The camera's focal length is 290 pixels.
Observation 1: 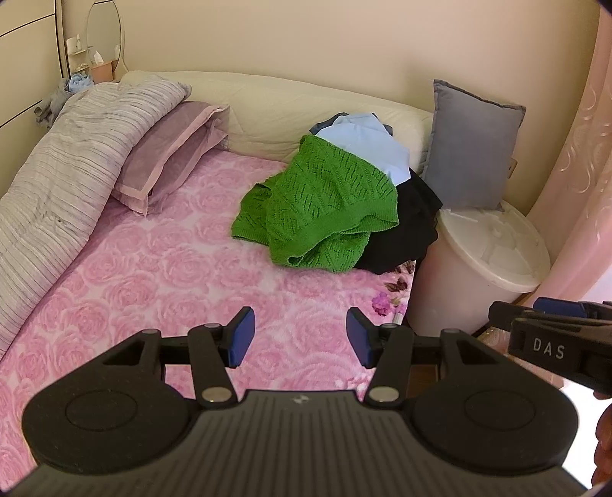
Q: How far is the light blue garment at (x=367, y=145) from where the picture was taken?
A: 72.9 cm.
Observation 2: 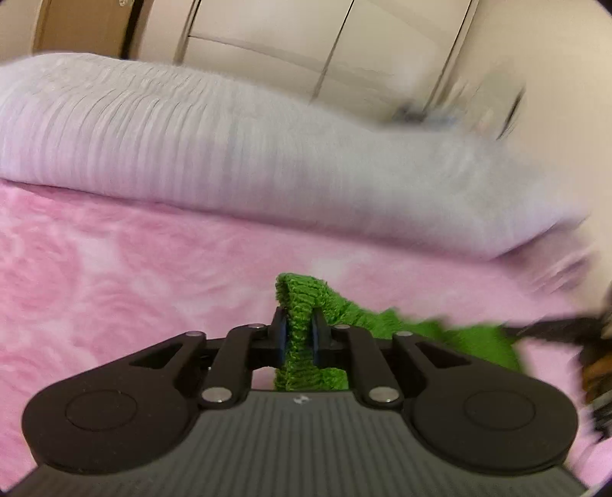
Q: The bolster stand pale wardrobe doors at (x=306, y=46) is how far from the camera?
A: 147.9 cm.
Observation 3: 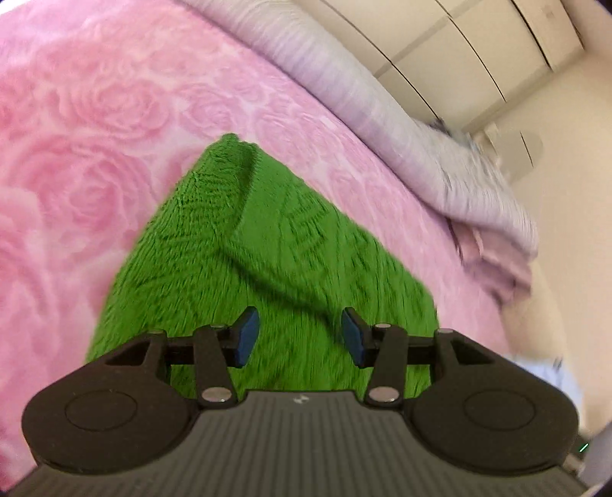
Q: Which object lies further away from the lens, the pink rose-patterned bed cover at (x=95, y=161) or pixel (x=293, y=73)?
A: Pixel (x=293, y=73).
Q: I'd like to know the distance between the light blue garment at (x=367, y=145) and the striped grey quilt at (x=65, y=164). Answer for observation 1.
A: 94.1 cm.
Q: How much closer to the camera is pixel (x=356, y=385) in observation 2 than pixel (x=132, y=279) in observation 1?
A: 56.0 cm.
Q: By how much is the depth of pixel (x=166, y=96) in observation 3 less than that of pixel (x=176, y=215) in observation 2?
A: 5.5 cm.
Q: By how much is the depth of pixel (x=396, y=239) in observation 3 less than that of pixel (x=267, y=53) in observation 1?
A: 44.8 cm.
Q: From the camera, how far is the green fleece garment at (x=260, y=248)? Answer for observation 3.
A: 21.2 cm.
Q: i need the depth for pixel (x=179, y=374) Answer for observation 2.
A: 6.5 cm.
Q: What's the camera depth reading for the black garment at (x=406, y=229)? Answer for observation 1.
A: 70.4 cm.
